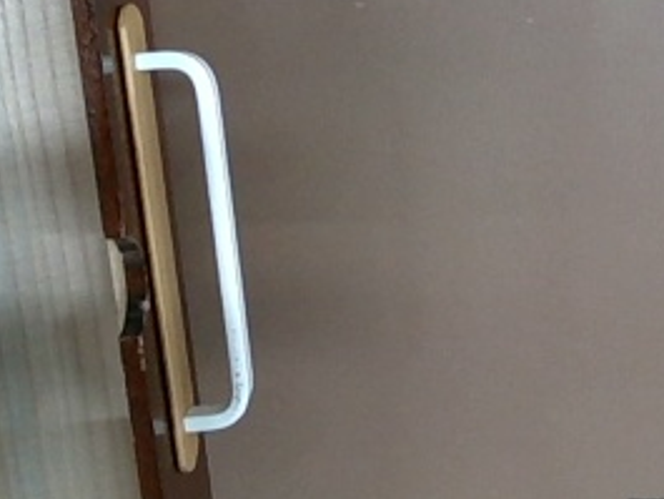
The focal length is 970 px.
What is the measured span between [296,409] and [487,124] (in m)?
0.21

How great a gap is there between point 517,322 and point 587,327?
0.04 m

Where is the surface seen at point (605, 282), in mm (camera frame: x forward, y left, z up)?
(572, -163, -19)

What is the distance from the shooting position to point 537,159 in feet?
1.82

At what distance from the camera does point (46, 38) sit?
422 mm

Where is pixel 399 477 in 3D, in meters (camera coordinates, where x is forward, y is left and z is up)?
(0.622, -0.043, -0.142)

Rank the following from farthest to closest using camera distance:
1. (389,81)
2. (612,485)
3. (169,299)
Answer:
1. (612,485)
2. (389,81)
3. (169,299)

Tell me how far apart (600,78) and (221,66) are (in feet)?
0.71

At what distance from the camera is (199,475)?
482 mm

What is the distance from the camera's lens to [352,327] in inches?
23.49

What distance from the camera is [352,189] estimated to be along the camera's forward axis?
0.57m

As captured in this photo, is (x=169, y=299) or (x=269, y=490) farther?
(x=269, y=490)

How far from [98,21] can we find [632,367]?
0.38m

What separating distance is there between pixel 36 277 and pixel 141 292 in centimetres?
7.6

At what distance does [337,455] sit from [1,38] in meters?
0.33

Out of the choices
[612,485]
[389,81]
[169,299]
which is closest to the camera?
[169,299]

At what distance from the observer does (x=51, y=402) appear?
1.552 feet

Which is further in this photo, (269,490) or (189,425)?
(269,490)

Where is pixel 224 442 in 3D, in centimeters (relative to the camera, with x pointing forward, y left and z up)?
(62.7, 6.6, -11.9)

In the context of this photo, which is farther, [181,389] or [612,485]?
[612,485]

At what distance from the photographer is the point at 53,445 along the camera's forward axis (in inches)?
18.83

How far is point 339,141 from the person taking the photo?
22.24 inches

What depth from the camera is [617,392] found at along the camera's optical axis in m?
0.59
